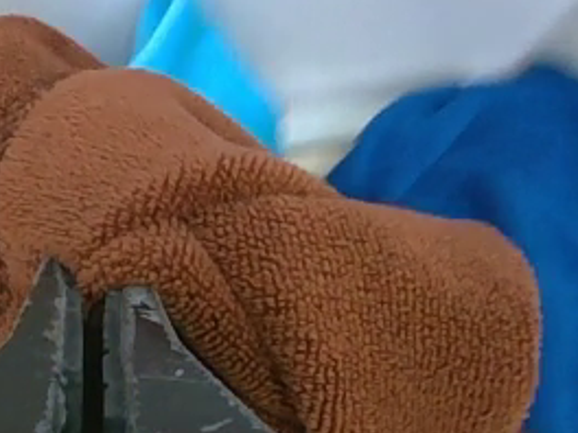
Q1. Compare the surface at column 101, row 92 with the surface at column 145, row 313: which one is closer to the camera? Tell me briefly.
A1. Going with the surface at column 145, row 313.

Q2. Which of the surface at column 495, row 57 and the surface at column 303, row 348 is at the front, depth-wise? Tell me briefly.
A2. It's the surface at column 303, row 348.

Q3. Figure out the depth difference between the surface at column 546, row 18 and the closer surface at column 351, row 316
(Unit: inches) Tell me briefly.
A3. by 13.5 inches

Q4. How far is the surface at column 452, row 298 from me, looking through this camera in inches? Tell me briefly.
A4. About 5.8 inches from the camera.

